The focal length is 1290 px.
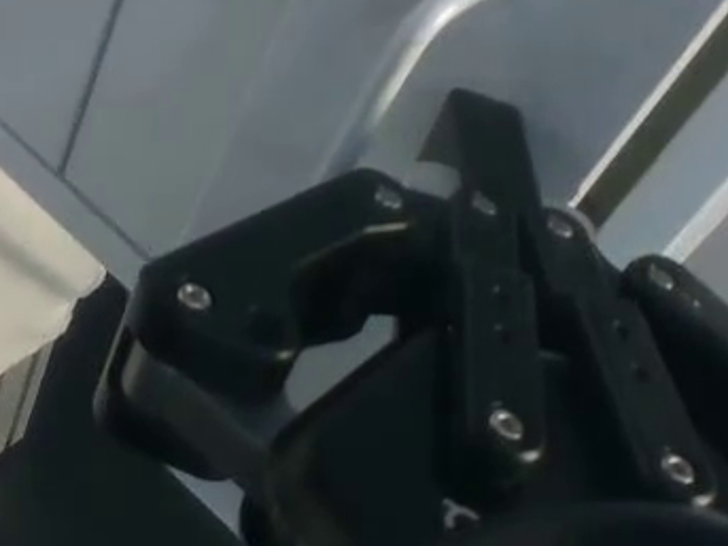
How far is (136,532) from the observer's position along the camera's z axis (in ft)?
3.758

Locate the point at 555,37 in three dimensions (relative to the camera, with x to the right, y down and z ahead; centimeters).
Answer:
(4.1, -5.1, 28.7)

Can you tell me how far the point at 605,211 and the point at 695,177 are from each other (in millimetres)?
21

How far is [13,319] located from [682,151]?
0.740m

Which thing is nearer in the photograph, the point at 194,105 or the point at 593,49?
the point at 593,49

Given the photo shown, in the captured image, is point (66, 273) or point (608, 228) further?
point (66, 273)

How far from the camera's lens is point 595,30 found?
0.282m

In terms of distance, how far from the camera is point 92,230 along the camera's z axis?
43.1cm

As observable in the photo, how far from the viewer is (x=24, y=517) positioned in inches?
45.05

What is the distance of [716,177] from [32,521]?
3.145 feet

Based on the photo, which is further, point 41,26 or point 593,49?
point 41,26

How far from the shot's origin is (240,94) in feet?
1.203

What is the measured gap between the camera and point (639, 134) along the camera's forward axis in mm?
295

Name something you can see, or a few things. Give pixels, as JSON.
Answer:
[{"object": "curved metal handle", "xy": [434, 18]}]

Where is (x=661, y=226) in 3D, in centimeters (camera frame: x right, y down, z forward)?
(6.8, -1.1, 30.3)

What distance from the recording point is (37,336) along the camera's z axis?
3.347 feet

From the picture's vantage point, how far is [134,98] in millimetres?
400
